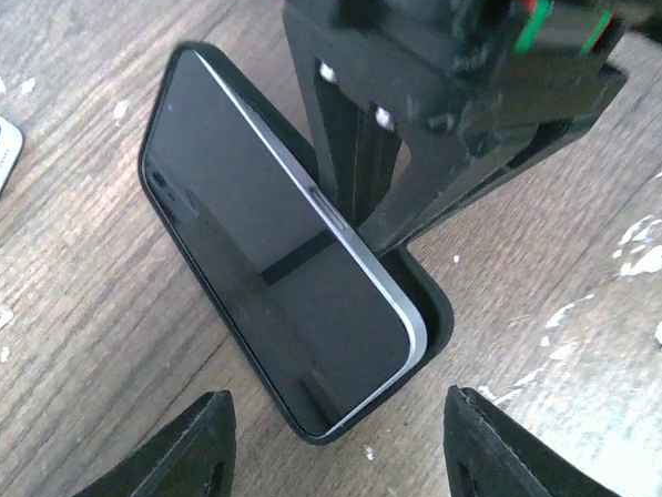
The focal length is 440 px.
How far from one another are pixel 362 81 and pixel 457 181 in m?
0.031

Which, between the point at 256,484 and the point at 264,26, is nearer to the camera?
the point at 256,484

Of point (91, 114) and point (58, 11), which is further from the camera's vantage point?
point (58, 11)

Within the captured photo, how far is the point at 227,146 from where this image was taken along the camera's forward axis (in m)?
0.162

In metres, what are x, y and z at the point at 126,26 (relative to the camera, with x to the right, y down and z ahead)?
(-0.117, -0.128, 0.252)

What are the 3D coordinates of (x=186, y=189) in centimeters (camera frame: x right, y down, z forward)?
(-6.1, -2.5, 18.6)

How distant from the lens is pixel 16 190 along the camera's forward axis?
22.7 centimetres

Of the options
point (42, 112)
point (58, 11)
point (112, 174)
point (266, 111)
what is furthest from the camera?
point (58, 11)

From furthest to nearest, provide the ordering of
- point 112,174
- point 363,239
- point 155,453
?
point 112,174 > point 363,239 > point 155,453

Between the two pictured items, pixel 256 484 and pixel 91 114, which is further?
pixel 91 114

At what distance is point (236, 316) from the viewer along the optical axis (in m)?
0.178

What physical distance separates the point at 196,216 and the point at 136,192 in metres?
0.049

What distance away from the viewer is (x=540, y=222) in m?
0.174

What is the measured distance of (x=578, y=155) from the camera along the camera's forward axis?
0.179 metres

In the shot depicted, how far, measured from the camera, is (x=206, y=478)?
0.251ft

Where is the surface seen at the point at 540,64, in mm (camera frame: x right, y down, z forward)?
(34, -29, 69)

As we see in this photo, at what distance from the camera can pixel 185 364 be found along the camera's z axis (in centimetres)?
18.1

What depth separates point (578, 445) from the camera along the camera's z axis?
0.147 m

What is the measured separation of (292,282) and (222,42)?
0.153 meters

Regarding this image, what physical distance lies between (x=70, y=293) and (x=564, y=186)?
0.734 feet

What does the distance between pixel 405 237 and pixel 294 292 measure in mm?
48

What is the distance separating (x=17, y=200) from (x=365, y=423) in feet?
0.680

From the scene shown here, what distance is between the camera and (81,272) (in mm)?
204
